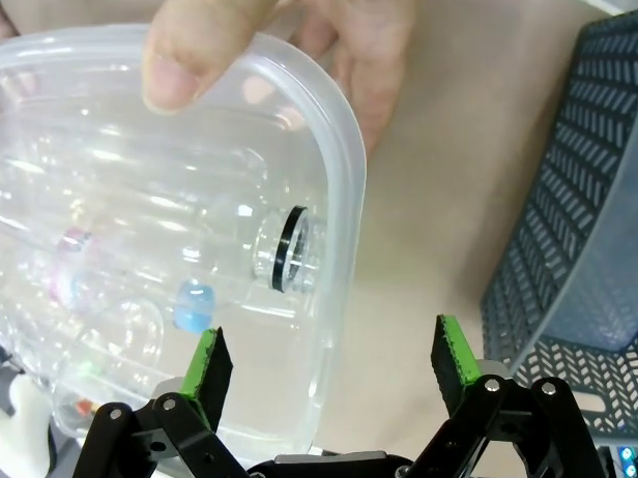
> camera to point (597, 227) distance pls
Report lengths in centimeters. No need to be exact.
15
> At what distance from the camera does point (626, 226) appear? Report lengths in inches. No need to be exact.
10
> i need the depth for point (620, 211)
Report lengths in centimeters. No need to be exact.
25
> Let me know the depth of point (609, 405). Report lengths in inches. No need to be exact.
10
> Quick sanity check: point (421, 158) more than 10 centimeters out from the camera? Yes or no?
Yes.
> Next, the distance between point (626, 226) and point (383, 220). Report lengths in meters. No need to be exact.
0.22
